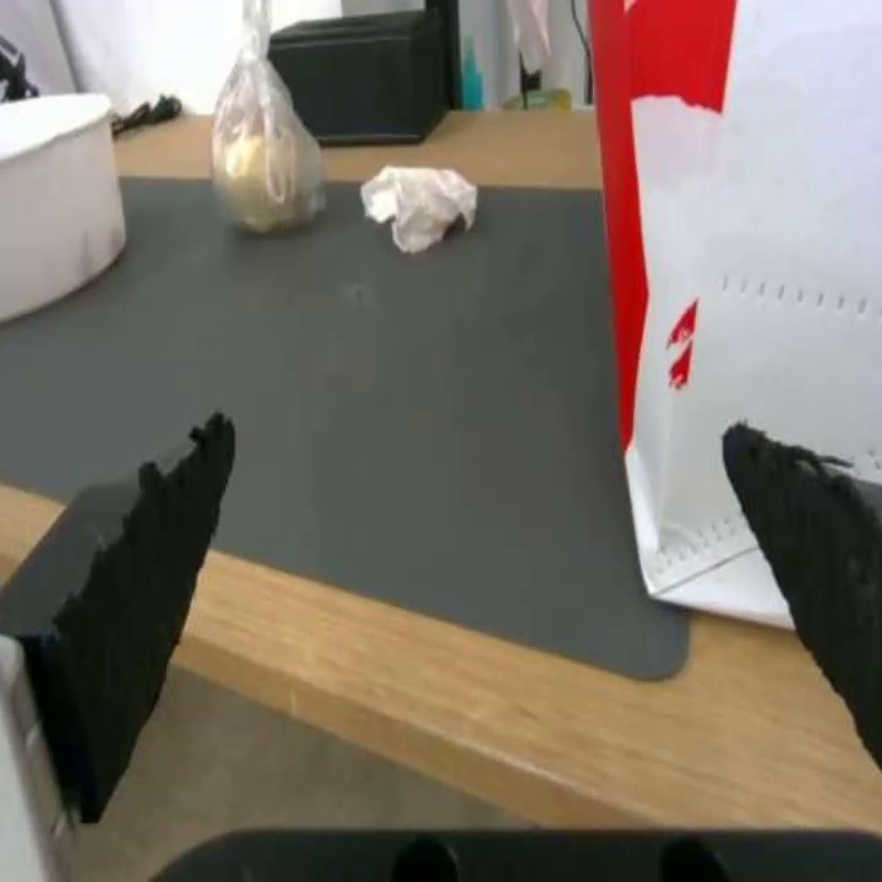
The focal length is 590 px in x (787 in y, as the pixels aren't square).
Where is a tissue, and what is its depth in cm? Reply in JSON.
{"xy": [419, 206], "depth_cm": 46.7}
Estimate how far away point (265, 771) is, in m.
1.025
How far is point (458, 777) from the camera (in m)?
0.207
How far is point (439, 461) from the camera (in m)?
0.300
